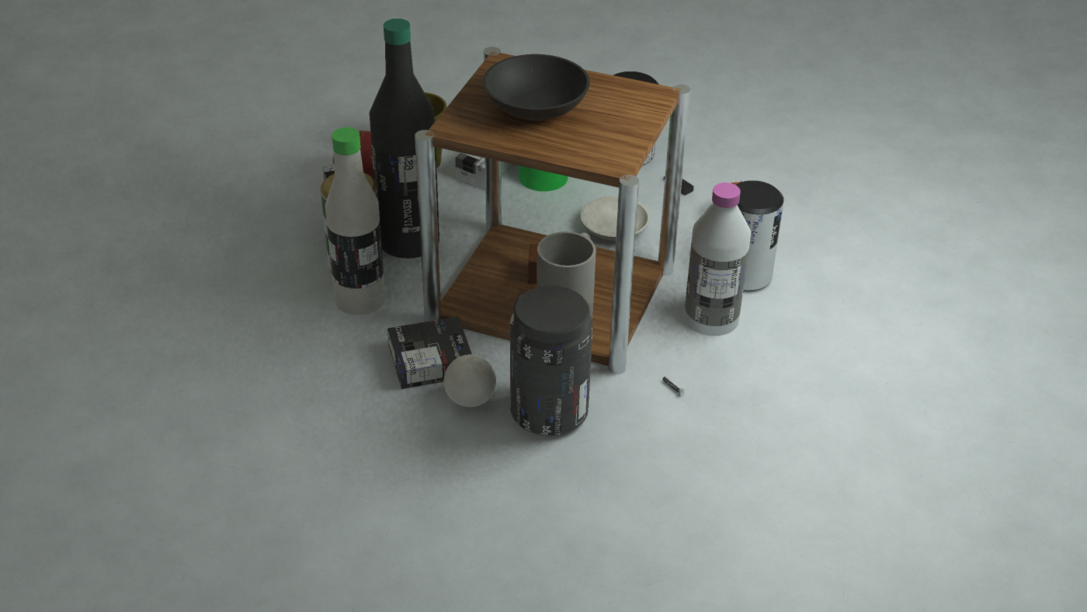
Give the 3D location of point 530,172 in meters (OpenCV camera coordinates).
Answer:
(-0.017, -0.174, 1.838)

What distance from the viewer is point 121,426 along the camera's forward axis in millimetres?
1505

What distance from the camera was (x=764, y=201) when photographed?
64.22 inches

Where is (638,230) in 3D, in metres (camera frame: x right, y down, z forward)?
(0.120, -0.095, 1.775)

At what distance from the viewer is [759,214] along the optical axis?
1.619 m

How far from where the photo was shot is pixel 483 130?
149.2 centimetres

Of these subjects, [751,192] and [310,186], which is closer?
[751,192]

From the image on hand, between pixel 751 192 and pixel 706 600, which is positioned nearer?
pixel 706 600

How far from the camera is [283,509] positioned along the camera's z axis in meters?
1.419

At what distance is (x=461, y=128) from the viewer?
1.494 meters

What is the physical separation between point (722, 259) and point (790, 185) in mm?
353

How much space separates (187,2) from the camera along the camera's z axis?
2237mm

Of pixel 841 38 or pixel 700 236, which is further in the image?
pixel 841 38

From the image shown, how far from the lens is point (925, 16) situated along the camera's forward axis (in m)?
2.237

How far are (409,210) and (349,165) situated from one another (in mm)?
167

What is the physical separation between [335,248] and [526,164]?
0.274m

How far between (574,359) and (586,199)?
0.448m
